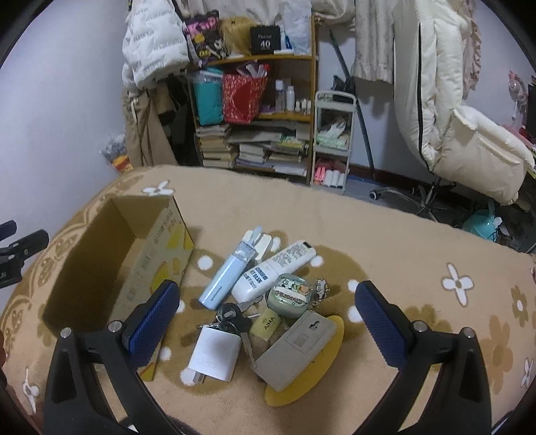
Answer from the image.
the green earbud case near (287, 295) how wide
About 0.05 m.

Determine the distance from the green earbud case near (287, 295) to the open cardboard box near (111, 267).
About 0.30 m.

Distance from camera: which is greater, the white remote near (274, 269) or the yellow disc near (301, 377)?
The white remote.

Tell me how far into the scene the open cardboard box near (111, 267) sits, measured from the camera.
About 0.28 m.

